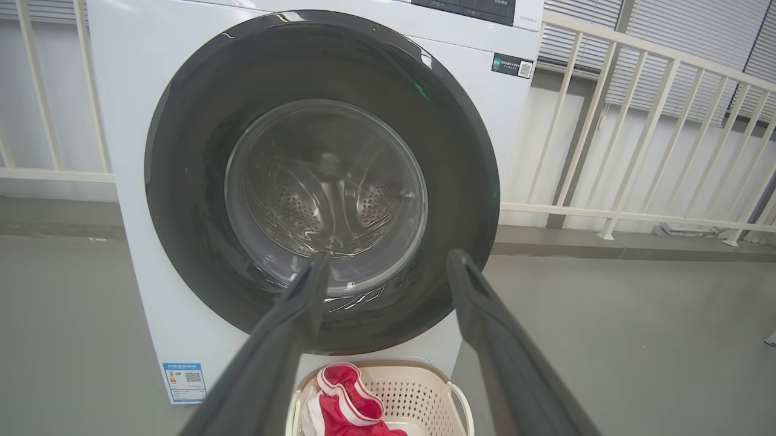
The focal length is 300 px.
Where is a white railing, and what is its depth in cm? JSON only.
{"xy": [637, 44], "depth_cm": 124.0}
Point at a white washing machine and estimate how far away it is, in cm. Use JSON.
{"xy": [311, 117], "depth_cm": 42.2}
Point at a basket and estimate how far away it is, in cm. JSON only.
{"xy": [413, 388], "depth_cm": 59.1}
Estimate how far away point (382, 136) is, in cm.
42.6
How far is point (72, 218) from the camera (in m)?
1.069
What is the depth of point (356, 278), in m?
0.515
